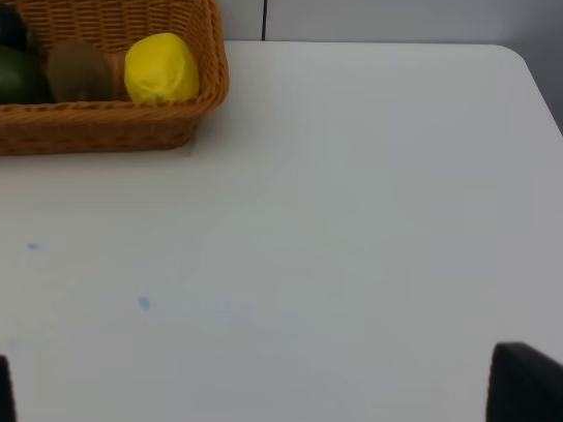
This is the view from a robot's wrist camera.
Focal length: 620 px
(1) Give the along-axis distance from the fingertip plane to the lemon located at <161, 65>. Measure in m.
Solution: 0.375 m ahead.
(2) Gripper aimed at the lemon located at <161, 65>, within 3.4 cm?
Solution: No
